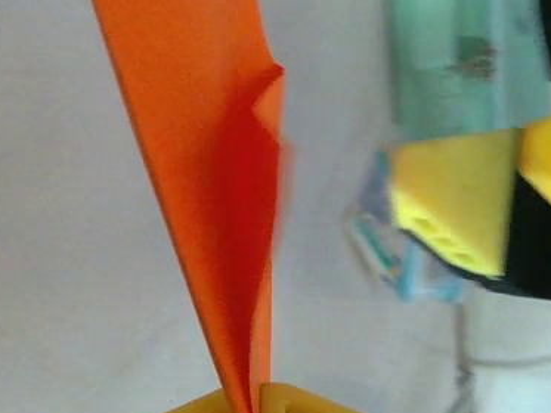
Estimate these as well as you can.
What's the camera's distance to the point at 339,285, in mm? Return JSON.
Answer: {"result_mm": 427}
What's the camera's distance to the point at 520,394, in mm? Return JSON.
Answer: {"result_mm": 703}
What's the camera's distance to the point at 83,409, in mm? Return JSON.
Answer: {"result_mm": 238}
